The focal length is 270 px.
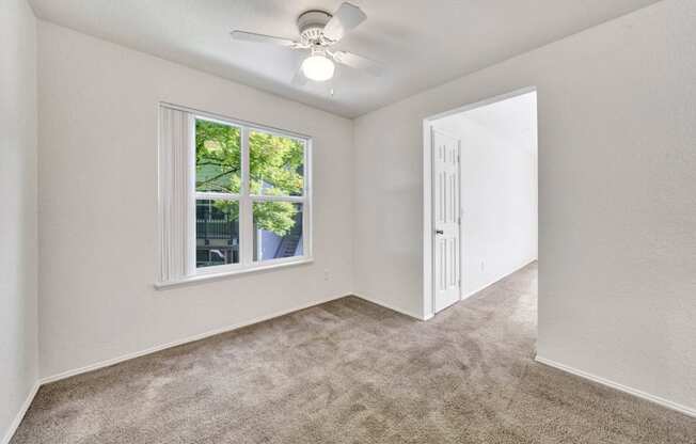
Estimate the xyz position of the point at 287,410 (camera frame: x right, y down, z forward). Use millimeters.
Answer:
(-370, 1156, 1627)

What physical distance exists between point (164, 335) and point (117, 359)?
0.33 metres

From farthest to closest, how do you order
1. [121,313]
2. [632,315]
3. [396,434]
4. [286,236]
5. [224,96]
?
1. [286,236]
2. [224,96]
3. [121,313]
4. [632,315]
5. [396,434]

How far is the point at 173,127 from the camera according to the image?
7.69ft

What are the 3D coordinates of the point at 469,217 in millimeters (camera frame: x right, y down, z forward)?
(1698, -67, 3717)

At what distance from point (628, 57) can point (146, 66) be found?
3.56 m

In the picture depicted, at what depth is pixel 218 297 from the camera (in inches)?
104

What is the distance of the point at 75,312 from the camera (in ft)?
6.39

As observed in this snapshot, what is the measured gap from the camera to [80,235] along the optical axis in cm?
197

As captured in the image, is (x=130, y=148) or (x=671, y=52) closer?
(x=671, y=52)

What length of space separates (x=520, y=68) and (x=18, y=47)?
11.3ft

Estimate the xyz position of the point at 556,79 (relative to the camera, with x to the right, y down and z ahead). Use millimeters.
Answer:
(1598, -1091, 2031)

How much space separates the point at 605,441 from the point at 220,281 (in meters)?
2.97

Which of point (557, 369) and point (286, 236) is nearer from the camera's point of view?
point (557, 369)

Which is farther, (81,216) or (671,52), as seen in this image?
(81,216)

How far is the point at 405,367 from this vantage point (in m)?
2.07

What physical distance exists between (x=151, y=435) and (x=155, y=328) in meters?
1.07

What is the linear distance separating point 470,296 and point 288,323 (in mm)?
2495

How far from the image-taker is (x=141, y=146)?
2.21 m

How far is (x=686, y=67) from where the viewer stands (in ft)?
5.15

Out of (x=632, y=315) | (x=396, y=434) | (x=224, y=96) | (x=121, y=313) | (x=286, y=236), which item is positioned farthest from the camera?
(x=286, y=236)

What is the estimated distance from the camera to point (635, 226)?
174 centimetres

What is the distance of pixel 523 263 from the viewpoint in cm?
548
